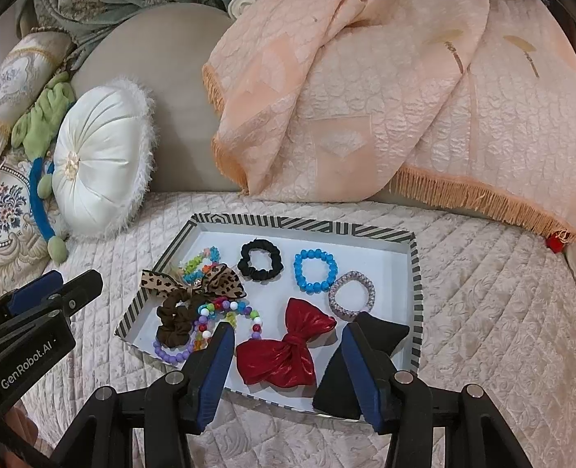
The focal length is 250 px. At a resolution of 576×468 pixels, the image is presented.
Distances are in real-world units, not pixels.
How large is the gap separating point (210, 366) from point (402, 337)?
0.638 feet

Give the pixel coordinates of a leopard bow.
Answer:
[222, 282]

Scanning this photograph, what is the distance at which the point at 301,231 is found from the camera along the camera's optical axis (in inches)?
13.73

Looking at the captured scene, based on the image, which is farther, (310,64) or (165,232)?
(165,232)

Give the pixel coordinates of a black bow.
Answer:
[380, 334]

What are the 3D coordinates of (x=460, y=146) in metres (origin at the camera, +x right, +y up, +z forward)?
(0.245, 0.133, 0.286)

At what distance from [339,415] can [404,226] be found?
28.8cm

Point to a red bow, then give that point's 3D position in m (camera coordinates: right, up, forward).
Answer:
[288, 351], at (0.001, -0.110, 0.220)

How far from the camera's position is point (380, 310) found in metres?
0.259

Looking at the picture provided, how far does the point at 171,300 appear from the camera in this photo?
0.898ft

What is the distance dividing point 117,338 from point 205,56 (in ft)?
1.670

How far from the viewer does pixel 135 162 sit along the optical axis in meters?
0.415

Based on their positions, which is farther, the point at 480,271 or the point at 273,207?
the point at 273,207

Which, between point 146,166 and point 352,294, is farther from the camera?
point 146,166

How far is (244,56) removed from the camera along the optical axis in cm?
35.0

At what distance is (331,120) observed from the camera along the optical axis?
351 mm

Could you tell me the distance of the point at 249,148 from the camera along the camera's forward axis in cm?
40.8

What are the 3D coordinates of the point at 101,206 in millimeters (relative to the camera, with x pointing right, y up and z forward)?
(-377, 69, 412)

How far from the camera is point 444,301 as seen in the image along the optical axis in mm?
253

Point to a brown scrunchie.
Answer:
(176, 318)

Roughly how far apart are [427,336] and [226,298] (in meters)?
0.234

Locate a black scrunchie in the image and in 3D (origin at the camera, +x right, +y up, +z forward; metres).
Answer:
(261, 260), at (-0.037, -0.035, 0.341)

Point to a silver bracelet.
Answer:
[352, 294]
